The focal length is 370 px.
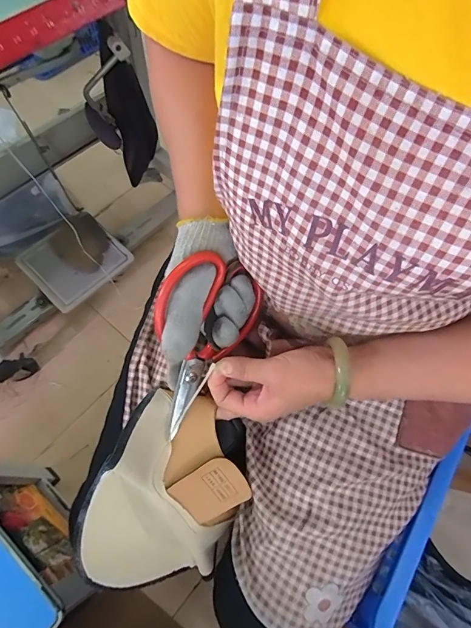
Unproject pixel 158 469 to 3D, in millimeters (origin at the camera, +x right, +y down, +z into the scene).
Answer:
(-77, 155, 367)

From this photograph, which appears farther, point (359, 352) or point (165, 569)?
point (165, 569)

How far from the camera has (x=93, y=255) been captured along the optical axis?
1.079 m

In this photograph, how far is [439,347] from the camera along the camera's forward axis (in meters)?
0.317

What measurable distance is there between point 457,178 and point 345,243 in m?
0.064

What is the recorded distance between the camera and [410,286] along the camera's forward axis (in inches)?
8.77

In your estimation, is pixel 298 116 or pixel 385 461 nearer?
pixel 298 116

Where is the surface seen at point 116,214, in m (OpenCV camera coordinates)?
(-0.422, -0.351, 1.305)

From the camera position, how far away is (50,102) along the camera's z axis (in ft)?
4.642

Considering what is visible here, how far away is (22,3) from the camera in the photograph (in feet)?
1.661

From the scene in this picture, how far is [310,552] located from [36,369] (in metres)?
0.925

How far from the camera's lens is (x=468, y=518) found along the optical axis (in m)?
0.562

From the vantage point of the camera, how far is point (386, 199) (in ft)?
0.636

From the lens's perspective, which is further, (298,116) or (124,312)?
(124,312)

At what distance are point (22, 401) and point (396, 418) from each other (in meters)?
0.980

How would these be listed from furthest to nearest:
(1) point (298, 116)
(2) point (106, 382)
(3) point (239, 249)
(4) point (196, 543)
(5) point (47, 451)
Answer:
(2) point (106, 382), (5) point (47, 451), (4) point (196, 543), (3) point (239, 249), (1) point (298, 116)

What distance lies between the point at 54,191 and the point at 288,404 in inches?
44.09

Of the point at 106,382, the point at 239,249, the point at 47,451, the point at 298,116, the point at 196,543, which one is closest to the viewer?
the point at 298,116

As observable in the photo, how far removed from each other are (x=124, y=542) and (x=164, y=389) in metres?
0.159

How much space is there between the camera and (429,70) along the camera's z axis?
164 millimetres

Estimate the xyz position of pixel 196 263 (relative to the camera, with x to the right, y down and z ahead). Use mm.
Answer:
(-33, -42, 311)

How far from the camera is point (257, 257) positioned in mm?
290

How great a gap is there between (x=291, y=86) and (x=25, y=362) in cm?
101.2
